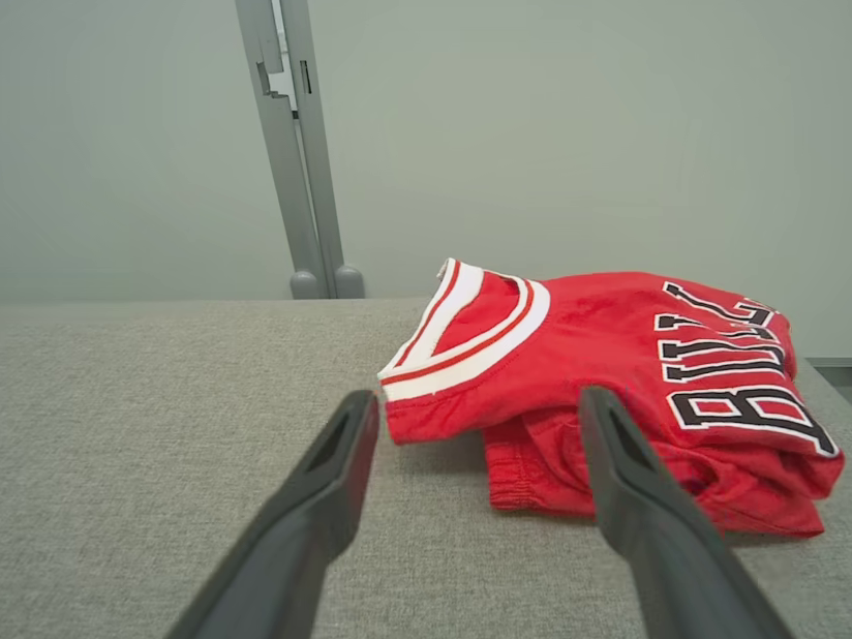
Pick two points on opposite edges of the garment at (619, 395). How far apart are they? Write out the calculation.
True size ≈ 18.8 cm
Edges: (380, 373), (809, 413)
Apparent size = √((809 - 380)² + (413 - 373)²) = 431 px
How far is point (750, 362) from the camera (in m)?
0.236
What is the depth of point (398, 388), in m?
0.240
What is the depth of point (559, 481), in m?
0.221
